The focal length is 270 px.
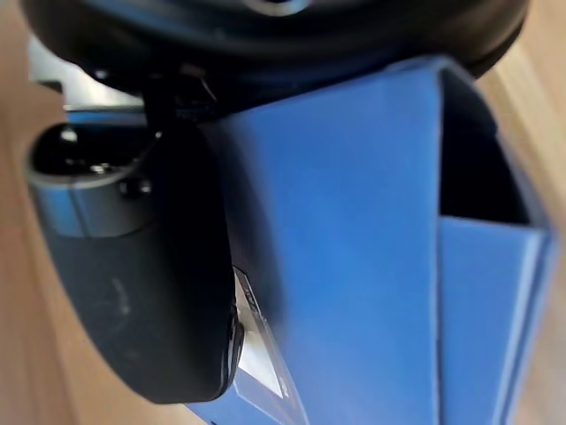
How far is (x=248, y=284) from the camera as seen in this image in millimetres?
91

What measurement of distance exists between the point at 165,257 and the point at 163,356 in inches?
1.02

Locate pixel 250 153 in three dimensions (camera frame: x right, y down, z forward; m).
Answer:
(-0.009, -0.015, 0.063)

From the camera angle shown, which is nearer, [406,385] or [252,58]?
[252,58]

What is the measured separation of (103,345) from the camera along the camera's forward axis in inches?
2.37

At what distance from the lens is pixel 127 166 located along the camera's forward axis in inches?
1.79

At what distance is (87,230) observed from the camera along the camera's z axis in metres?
0.047

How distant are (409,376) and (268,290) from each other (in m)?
0.043

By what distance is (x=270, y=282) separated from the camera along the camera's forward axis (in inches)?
3.17

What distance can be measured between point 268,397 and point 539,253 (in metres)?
0.133

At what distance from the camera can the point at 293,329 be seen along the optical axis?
8.6 cm

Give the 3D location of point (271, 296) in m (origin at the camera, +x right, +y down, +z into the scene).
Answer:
(-0.005, 0.025, 0.083)

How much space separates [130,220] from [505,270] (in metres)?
0.061

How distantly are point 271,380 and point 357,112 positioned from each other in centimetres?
12.5

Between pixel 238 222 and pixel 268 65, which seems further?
pixel 238 222

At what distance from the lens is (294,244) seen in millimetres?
68

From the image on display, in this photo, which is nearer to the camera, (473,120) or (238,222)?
(473,120)

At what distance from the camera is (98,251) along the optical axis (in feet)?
0.163

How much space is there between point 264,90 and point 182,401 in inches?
3.15

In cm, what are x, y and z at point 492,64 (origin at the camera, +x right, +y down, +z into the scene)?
(4.8, -3.5, 6.2)

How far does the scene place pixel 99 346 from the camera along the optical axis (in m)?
0.060
